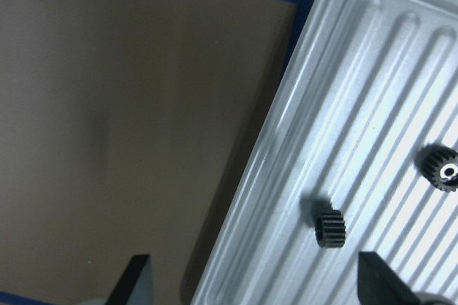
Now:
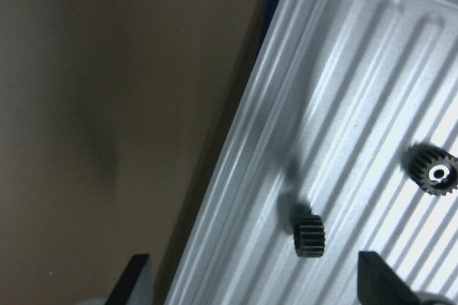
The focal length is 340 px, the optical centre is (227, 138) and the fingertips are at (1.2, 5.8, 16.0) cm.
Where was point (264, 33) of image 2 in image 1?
[292, 44]
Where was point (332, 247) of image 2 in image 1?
[350, 238]
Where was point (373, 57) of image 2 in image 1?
[391, 66]
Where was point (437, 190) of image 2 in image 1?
[447, 186]
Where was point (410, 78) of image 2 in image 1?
[424, 85]
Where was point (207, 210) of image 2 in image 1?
[237, 205]
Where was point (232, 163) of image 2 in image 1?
[260, 162]
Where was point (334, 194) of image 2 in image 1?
[352, 190]
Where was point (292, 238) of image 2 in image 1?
[314, 230]
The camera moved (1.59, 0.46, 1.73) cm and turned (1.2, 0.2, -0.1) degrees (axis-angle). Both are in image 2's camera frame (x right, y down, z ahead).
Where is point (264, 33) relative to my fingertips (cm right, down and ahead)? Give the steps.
Same point in image 1: (292, 44)
Lens distortion: small
With the camera's turn undone = (292, 44) rotated by (-1.2, -0.2, 0.1) degrees = (291, 52)
Shift in x = 291 − 264 = 27 px
Pixels from centre = 291 − 227 = 64 px
Depth = (focal length × move right − pixels from centre × move ahead) / shift = (340 × 1.59 − 64 × 1.73) / 27 = (540.6 − 110.72) / 27 = 429.88 / 27 = 15.9 cm
Right of the camera = (x − centre x) × depth / focal length = (264 − 227) × 15.9 / 340 = 1.7 cm
Down from the camera = (y − centre y) × depth / focal length = (33 − 138) × 15.9 / 340 = -4.9 cm
Offset = (right, down, depth) − fingertips = (1.7, -4.9, 15.9) − (1.2, 5.8, 16.0) = (0.5, -10.7, -0.1) cm
Would closing now pinch that exact spot? no
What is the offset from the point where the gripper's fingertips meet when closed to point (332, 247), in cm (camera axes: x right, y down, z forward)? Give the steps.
Same point in image 1: (350, 238)
Lens distortion: small
With the camera's turn undone = (350, 238) rotated by (-1.2, -0.2, 0.1) degrees = (349, 246)
Shift in x = 349 − 332 = 17 px
Pixels from centre = 349 − 227 = 122 px
Depth = (focal length × move right − pixels from centre × move ahead) / shift = (340 × 1.59 − 122 × 1.73) / 17 = (540.6 − 211.06) / 17 = 329.54 / 17 = 19.4 cm
Right of the camera = (x − centre x) × depth / focal length = (332 − 227) × 19.4 / 340 = 6.0 cm
Down from the camera = (y − centre y) × depth / focal length = (247 − 138) × 19.4 / 340 = 6.2 cm
Offset = (right, down, depth) − fingertips = (6.0, 6.2, 19.4) − (1.2, 5.8, 16.0) = (4.8, 0.4, 3.4) cm
Would closing now pinch that exact spot? no
